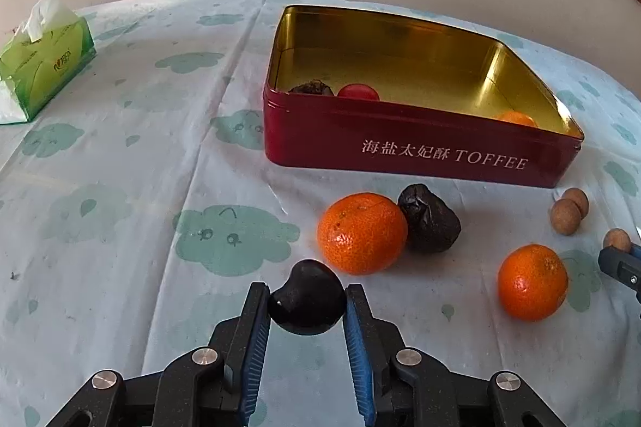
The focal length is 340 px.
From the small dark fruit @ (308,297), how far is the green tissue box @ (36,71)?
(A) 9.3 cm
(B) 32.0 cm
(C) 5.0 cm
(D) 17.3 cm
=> B
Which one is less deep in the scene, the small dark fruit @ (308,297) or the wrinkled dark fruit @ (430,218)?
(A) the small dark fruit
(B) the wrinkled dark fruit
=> A
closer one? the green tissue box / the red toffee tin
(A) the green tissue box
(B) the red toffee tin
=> B
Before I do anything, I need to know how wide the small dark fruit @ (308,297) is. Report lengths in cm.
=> 2.3 cm
